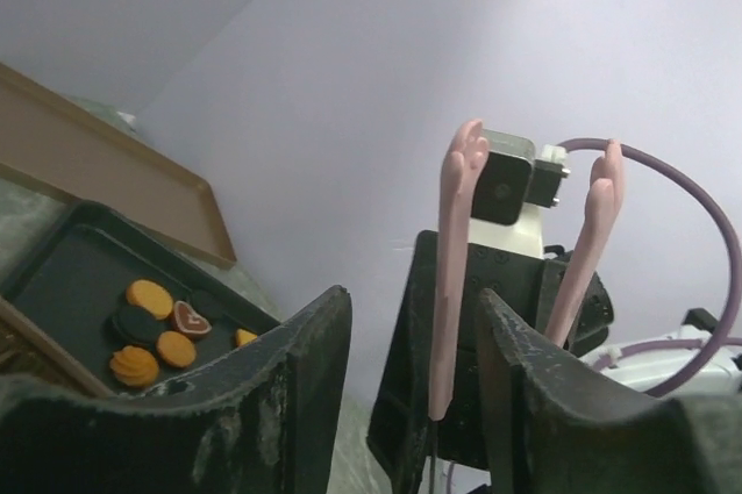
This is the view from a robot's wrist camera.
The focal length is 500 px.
If the photo were flipped vertically, which side would the black round cookie at (137, 326) be on, right or left?
left
Is the horizontal gap from the black round cookie at (137, 326) to the left edge bigger than half the image width?
no
